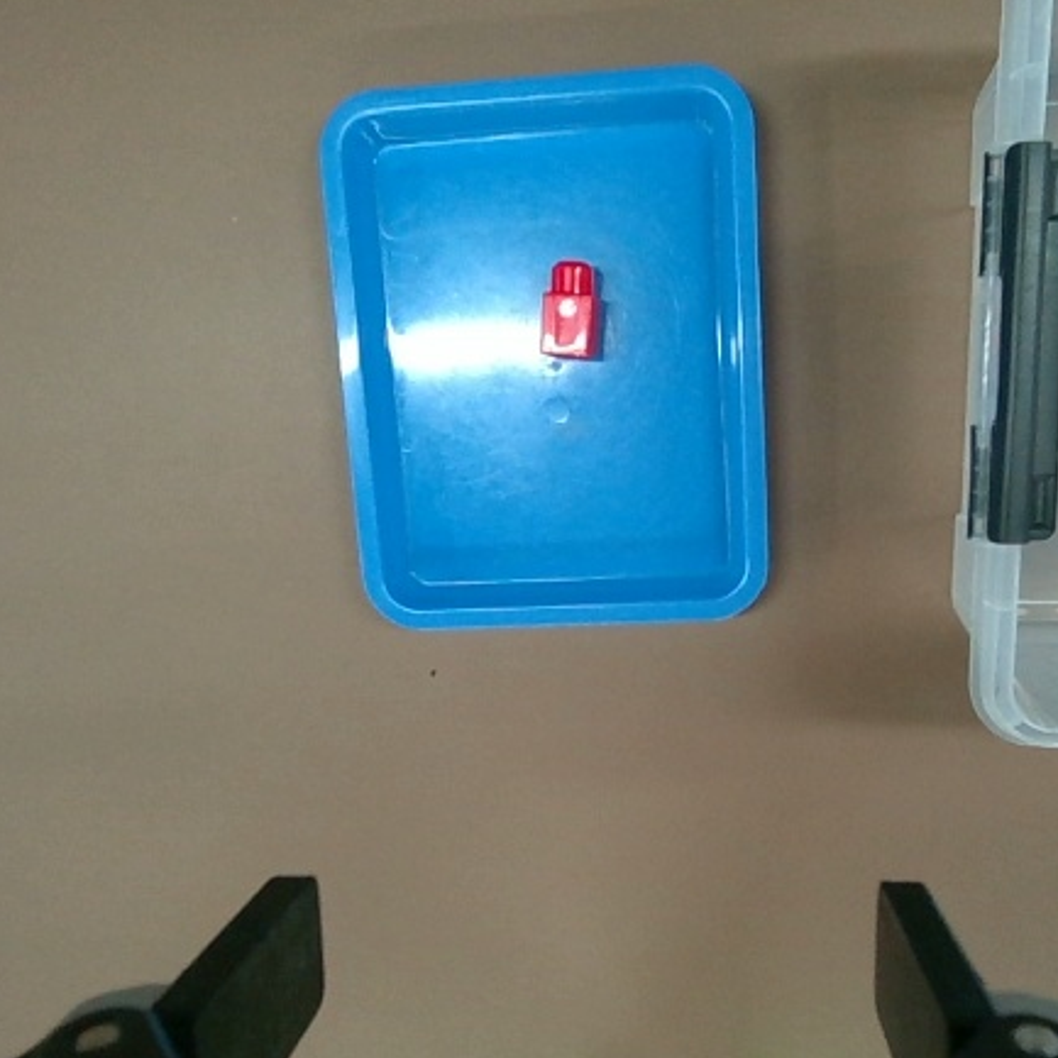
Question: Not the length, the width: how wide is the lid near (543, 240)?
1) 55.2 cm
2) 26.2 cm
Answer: 2

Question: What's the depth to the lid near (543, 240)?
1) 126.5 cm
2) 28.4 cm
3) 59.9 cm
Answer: 3

